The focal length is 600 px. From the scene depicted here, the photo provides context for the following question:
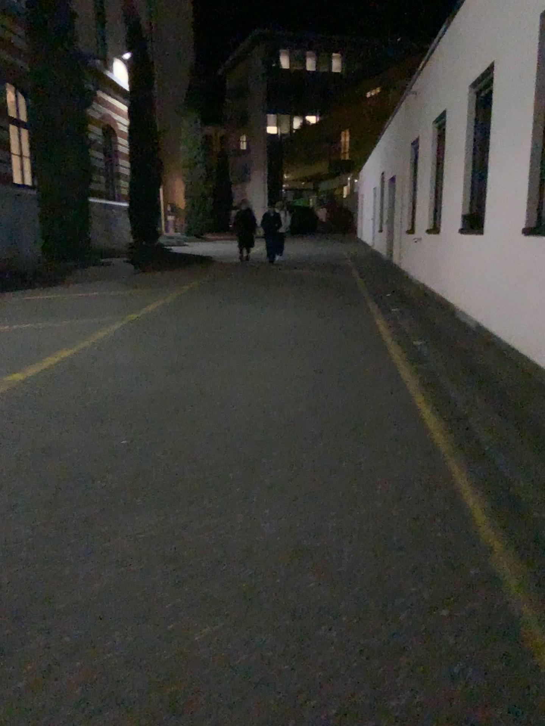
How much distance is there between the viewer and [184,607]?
2.14m

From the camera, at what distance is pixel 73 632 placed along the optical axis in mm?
1989

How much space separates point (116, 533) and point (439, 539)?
142 cm

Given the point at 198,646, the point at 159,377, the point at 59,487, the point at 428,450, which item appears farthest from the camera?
the point at 159,377

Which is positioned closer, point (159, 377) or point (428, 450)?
point (428, 450)

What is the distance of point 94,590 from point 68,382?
107 inches

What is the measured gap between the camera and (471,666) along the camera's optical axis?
1.90 m

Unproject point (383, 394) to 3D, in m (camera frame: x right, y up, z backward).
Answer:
(0.87, -0.31, -4.69)

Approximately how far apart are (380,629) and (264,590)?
45cm

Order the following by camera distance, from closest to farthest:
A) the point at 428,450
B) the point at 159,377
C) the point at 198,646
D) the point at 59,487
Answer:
1. the point at 198,646
2. the point at 59,487
3. the point at 428,450
4. the point at 159,377

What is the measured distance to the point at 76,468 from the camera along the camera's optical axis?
10.6 ft

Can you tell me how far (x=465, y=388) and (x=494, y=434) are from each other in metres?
0.95

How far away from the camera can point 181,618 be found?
2082mm

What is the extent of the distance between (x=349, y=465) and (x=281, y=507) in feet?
2.19

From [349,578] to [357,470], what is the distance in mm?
1043

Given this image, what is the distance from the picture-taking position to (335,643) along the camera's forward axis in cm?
198

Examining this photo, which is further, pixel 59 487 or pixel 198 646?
pixel 59 487

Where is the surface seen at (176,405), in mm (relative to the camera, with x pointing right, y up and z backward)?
(-681, -361, -4285)

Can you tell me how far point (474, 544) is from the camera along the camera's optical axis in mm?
2617

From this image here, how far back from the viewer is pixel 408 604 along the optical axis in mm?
2195

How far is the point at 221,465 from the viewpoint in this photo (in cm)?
333

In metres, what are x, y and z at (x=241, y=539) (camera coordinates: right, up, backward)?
(-0.13, -0.80, -2.60)

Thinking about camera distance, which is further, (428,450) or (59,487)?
(428,450)
